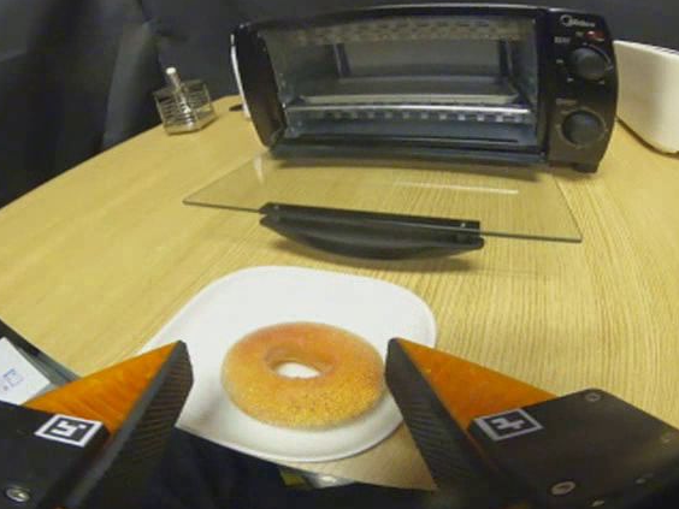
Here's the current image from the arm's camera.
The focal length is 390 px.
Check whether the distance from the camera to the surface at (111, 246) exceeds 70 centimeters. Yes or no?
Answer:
No.
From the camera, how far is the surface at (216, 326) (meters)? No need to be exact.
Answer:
It's about 0.23 meters away.
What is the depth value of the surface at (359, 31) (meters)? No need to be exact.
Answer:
Close to 0.31 meters.
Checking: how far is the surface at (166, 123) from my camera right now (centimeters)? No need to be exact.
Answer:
60 centimeters.
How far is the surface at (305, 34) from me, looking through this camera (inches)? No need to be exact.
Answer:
That's 13 inches.
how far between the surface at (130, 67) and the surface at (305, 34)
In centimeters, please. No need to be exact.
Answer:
Roughly 81 centimeters in a straight line.
